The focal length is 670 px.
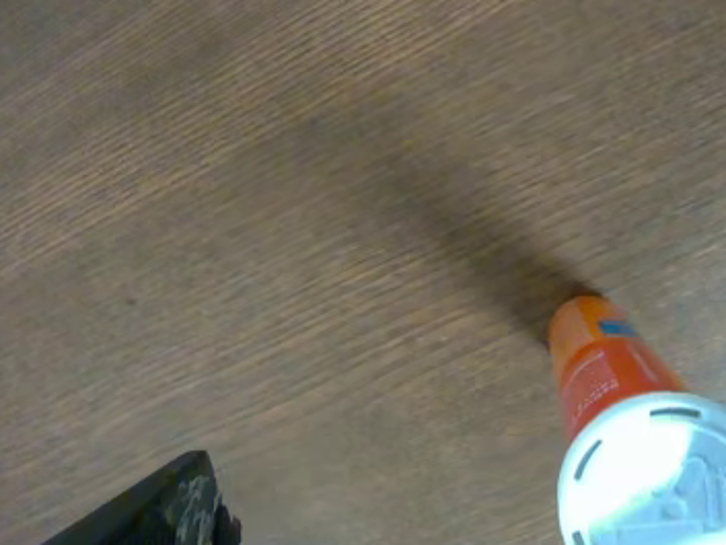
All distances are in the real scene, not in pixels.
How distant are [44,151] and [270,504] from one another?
0.541ft

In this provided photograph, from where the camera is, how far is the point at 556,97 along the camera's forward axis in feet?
0.729

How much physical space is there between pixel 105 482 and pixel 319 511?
3.53 inches

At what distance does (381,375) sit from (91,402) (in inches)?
4.73

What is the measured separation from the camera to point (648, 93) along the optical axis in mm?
213

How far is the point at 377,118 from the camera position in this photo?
0.241 metres

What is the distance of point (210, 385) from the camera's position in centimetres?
27.2

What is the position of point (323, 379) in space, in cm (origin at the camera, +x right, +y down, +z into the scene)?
(-1.3, 4.0, 25.8)

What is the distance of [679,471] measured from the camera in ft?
0.309

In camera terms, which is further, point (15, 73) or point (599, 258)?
point (15, 73)

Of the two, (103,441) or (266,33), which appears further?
(103,441)

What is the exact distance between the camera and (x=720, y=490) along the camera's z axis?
92mm

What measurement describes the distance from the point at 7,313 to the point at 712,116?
0.281 m

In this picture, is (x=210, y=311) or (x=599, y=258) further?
(x=210, y=311)

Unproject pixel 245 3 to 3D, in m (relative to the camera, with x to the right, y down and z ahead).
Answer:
(-0.042, -0.100, 0.253)

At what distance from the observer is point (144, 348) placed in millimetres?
278

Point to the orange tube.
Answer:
[607, 371]

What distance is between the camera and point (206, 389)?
10.72 inches
